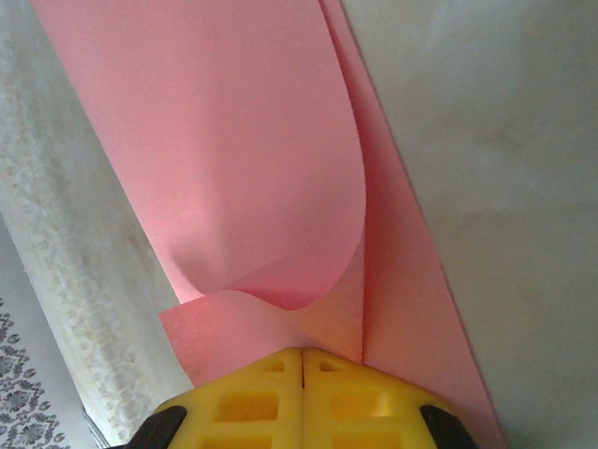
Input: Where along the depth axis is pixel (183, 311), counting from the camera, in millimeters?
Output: 117 millimeters.
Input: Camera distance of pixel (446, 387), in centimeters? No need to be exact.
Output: 7 centimeters.
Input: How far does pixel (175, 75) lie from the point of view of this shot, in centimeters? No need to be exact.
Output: 9 centimeters.
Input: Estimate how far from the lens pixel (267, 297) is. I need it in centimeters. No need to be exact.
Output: 10 centimeters.
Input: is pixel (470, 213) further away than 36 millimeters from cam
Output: Yep.
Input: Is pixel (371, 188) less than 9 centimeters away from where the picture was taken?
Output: Yep.
